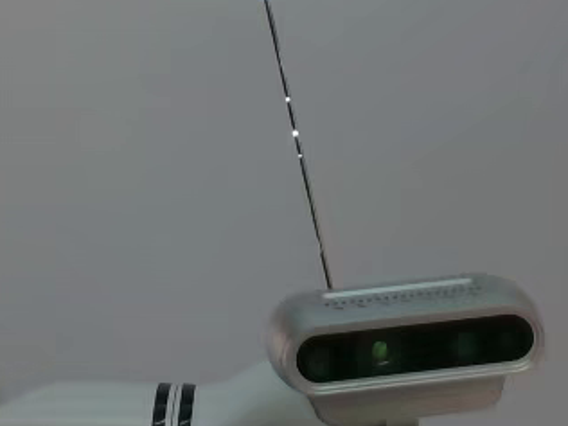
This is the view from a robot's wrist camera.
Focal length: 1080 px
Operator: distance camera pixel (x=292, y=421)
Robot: Approx. 55.2 cm.
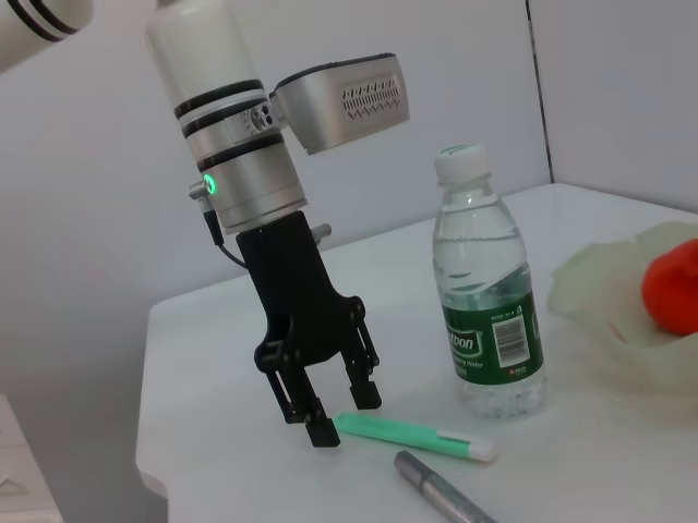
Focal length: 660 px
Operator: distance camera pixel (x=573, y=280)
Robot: Approx. 49.3 cm.
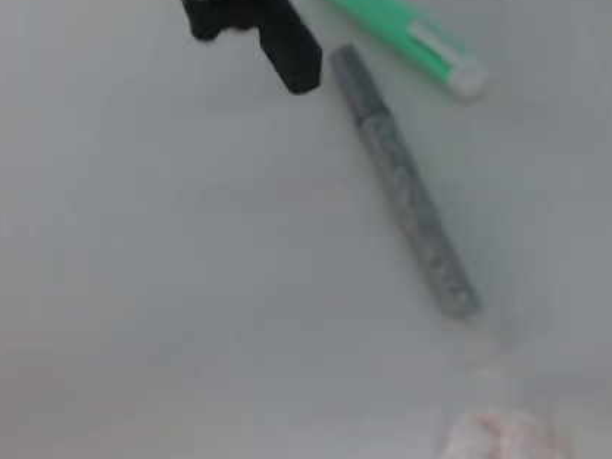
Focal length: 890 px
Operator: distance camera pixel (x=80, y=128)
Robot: Approx. 35.2 cm.
